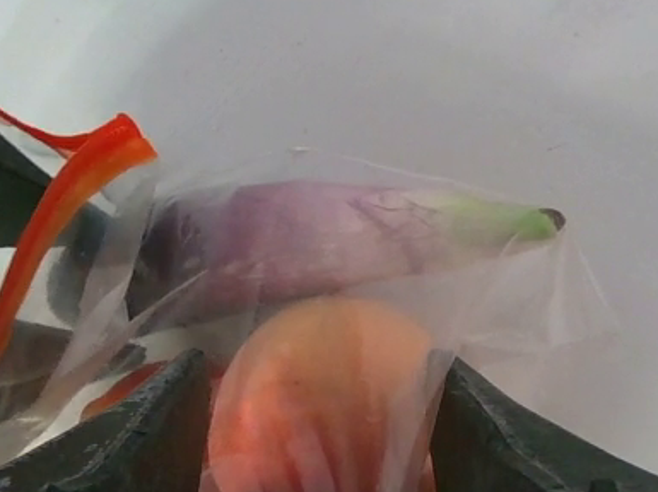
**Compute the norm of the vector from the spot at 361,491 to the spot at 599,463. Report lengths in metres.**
0.076 m

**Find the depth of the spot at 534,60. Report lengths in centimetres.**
21.3 cm

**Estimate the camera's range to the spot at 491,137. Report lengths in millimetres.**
214 mm

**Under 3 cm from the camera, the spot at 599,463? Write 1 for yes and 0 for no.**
0

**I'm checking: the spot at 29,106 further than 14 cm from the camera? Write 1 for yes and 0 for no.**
1

